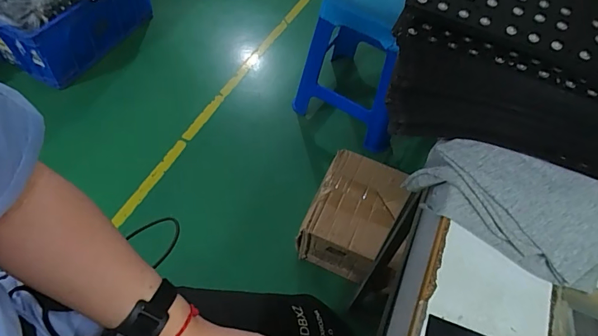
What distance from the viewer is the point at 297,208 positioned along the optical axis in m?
1.399

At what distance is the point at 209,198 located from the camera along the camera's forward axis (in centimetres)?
143.0

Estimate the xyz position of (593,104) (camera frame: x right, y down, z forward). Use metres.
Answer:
(0.257, -0.056, 0.355)

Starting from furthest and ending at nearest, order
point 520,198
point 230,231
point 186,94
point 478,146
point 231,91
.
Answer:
point 186,94 > point 231,91 > point 230,231 > point 478,146 > point 520,198

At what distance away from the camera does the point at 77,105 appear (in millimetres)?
1650

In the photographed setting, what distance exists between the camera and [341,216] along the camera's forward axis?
3.511 ft

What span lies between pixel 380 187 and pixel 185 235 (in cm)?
67.2

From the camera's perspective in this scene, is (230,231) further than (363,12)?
Yes

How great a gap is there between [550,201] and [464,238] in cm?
7.9

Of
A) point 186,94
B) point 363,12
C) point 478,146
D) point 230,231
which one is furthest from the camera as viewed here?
point 186,94

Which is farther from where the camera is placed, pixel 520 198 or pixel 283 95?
pixel 283 95

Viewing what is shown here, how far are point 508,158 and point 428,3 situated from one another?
6.18 inches

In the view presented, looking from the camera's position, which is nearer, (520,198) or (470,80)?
(520,198)

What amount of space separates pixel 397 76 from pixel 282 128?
113.4cm

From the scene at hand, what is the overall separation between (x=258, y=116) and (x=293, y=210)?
1.277ft

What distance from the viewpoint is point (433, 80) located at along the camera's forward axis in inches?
14.98

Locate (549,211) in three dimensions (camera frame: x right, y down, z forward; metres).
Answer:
(0.196, 0.034, 0.319)

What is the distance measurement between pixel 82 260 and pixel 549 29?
1.547 ft

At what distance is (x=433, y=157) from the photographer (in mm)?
375

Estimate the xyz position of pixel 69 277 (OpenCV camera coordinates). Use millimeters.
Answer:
(-213, 102, 378)

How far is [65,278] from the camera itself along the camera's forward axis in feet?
1.238

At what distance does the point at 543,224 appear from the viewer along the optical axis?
1.025 feet

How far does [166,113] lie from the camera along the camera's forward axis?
173.0 centimetres
